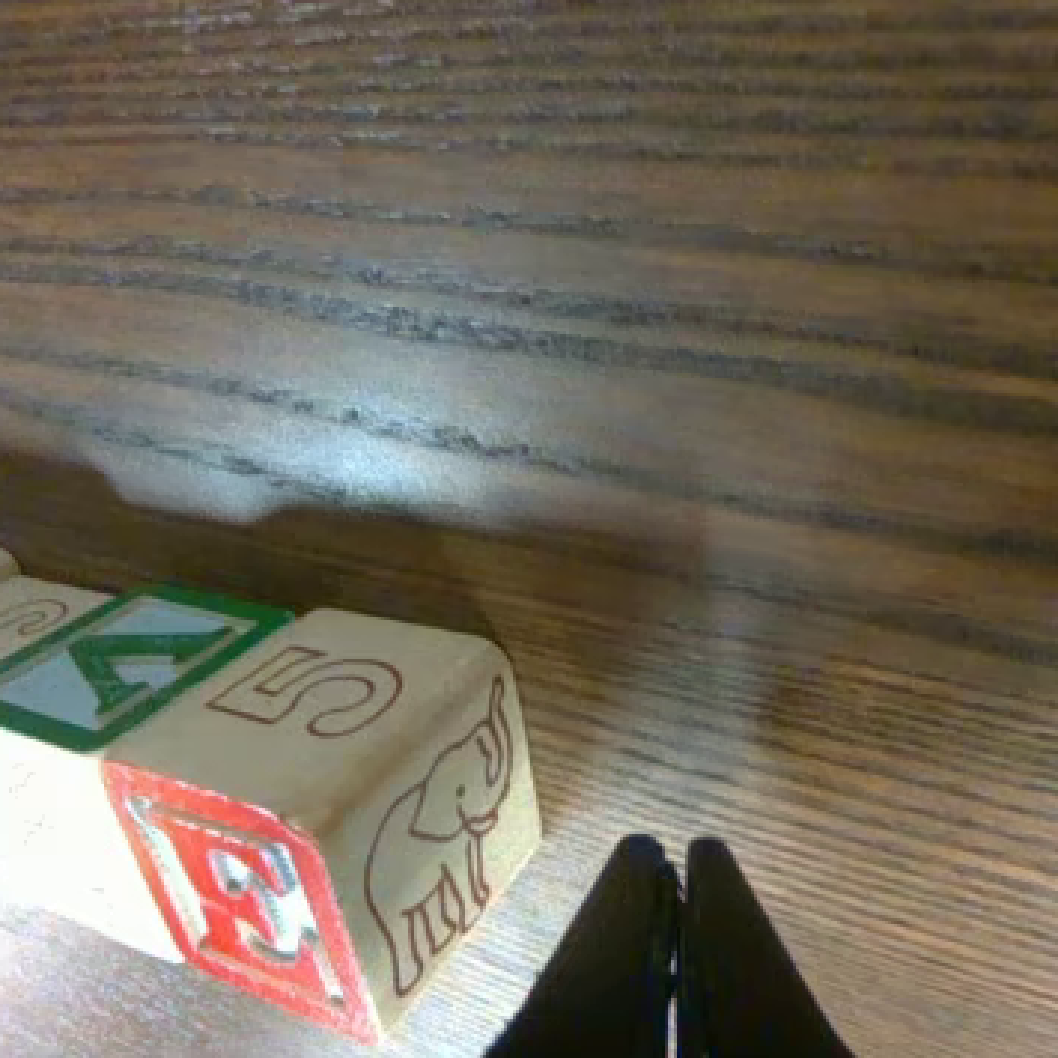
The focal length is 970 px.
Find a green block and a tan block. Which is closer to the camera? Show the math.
Green block: at (102, 672), depth ≈ 11.0 cm
Tan block: at (323, 788), depth ≈ 8.7 cm
Comparison: 8.7 < 11.0
Answer: tan block
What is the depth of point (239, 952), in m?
0.099
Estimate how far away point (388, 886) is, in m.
0.092
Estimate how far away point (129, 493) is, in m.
0.126
